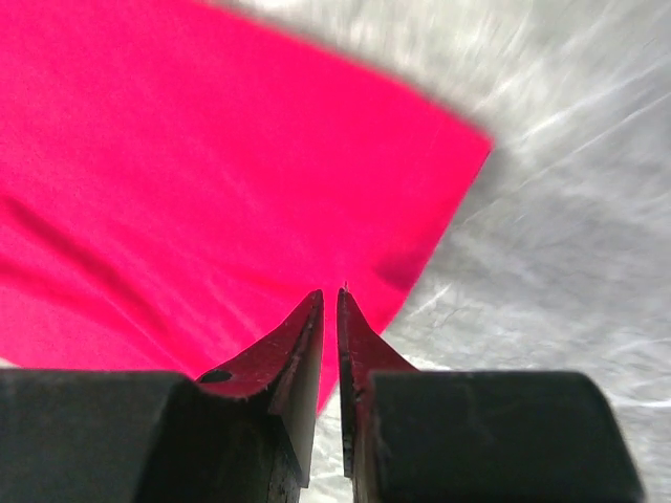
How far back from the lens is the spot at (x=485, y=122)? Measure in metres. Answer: 0.130m.
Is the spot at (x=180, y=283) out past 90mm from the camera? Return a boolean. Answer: True
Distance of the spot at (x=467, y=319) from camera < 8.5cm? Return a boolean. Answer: False
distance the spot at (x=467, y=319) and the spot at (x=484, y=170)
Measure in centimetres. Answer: Close to 7.1cm.
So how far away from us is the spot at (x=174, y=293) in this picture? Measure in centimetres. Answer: It's 21.7cm away.
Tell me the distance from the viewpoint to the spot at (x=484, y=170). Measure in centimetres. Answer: Somewhere near 13.9cm.
